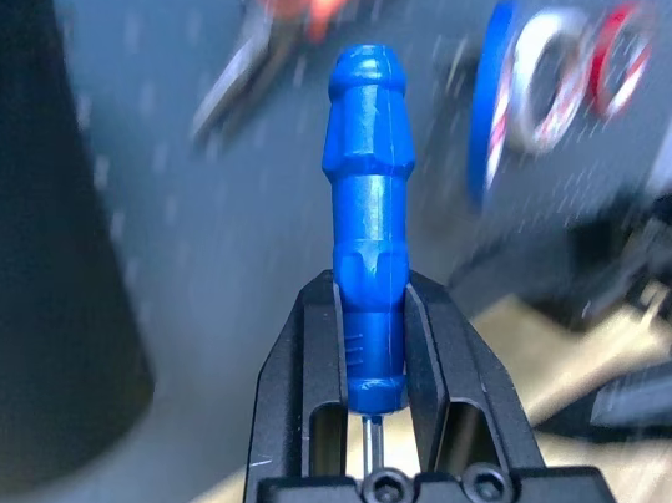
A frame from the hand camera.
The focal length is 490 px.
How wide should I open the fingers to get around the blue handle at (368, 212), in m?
0.017 m
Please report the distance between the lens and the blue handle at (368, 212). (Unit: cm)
11.5 cm
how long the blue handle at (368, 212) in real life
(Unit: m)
0.090 m
